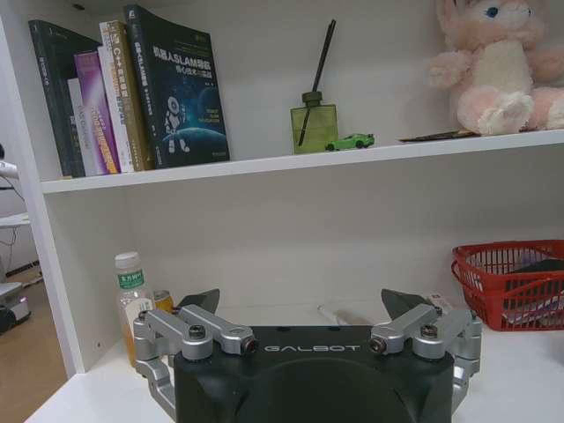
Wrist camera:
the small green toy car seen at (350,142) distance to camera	21 inches
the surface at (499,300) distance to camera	23 inches
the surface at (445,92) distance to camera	27 inches
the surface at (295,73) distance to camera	27 inches
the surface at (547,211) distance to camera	28 inches
